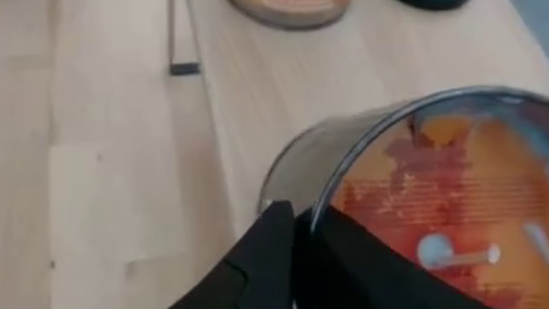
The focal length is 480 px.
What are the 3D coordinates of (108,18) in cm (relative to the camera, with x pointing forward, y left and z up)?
(42.2, 15.1, 12.4)

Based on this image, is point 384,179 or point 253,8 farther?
point 253,8

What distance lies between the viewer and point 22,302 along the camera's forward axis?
0.970 feet

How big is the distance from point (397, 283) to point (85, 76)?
373 mm

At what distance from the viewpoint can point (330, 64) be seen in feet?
0.803

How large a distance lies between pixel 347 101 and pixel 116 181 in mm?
194

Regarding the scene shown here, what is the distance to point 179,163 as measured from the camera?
365mm

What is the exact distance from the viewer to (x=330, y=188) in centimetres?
9.6

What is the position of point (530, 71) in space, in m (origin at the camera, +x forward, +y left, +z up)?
(0.270, -0.142, 0.046)

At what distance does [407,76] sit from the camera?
25.1 cm

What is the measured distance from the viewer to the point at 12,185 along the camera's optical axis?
331 mm

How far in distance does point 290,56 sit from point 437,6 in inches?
3.97

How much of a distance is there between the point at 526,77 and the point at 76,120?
310 mm

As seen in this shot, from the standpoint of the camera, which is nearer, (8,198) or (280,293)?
(280,293)

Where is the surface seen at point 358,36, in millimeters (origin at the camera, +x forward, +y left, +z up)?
(259, -45, 64)

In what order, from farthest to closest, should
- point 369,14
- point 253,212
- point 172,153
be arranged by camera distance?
point 172,153 → point 369,14 → point 253,212

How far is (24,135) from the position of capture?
1.151 ft

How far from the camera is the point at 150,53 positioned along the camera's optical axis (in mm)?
411

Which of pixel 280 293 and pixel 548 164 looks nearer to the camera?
pixel 280 293

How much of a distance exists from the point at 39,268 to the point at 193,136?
0.476 ft

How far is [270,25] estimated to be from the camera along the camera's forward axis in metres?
0.248

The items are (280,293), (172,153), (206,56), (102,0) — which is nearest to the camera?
(280,293)

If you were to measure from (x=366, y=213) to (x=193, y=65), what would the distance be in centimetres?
31.8
